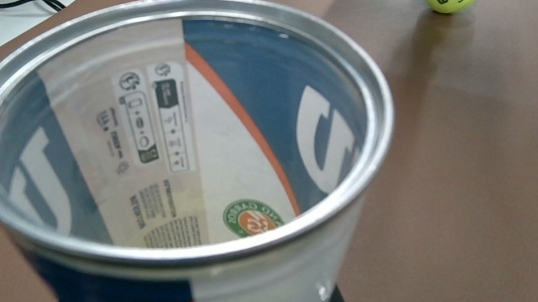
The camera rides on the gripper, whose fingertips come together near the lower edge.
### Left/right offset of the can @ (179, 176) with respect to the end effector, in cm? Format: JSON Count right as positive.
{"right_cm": -1.7}

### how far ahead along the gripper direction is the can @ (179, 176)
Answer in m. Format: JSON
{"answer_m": 0.008}

